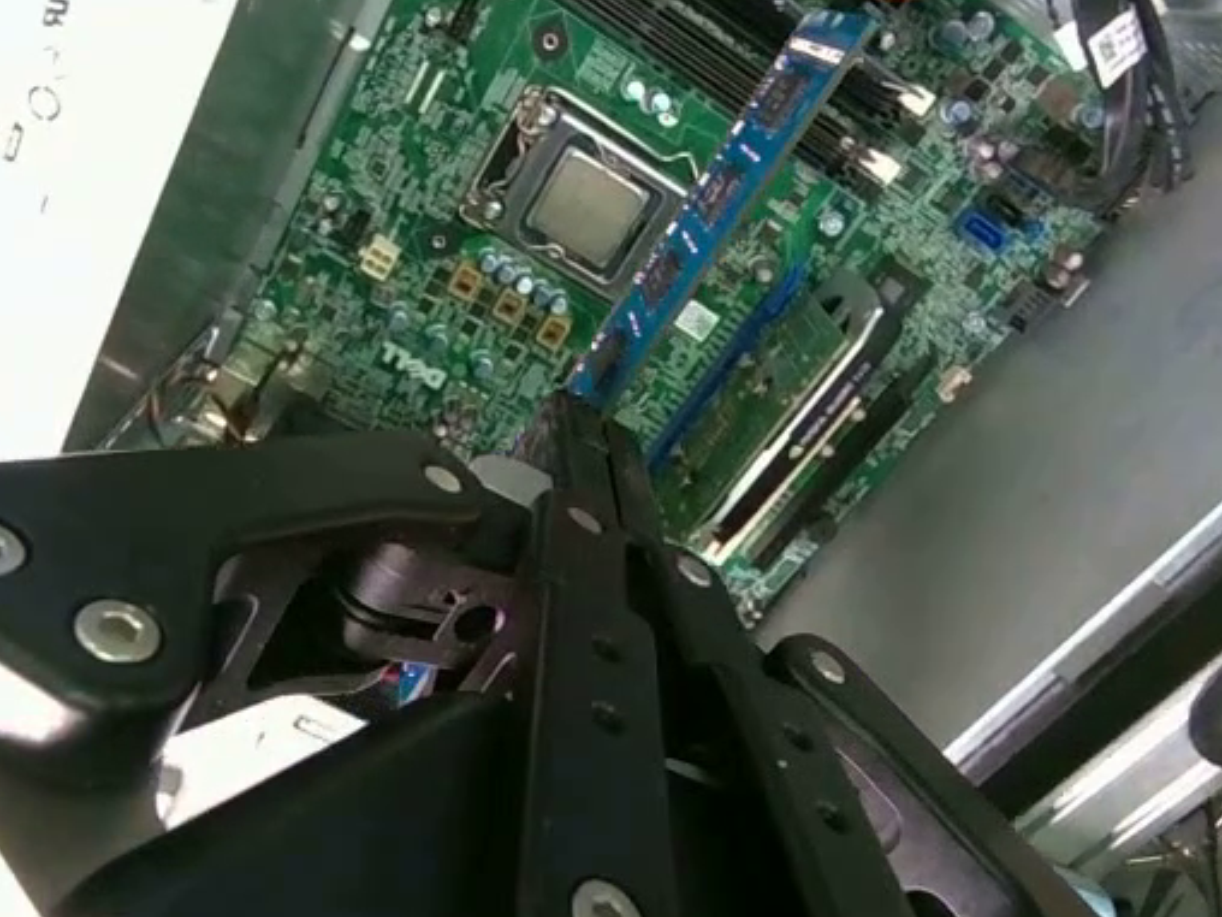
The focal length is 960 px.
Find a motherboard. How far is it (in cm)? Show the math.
Position in the image: (544, 107)
Endpoints: (344, 111), (988, 351)
Size in the image = sqrt((988 - 344)^2 + (351 - 111)^2) = 687 px
True size: about 24.5 cm
Distance from the camera = focal length * true size / size in the image = 960 * 24.5 / 687 = 34.2 cm
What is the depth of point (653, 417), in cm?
36.9
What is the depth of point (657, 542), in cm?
13.7
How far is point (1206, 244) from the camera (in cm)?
28.3
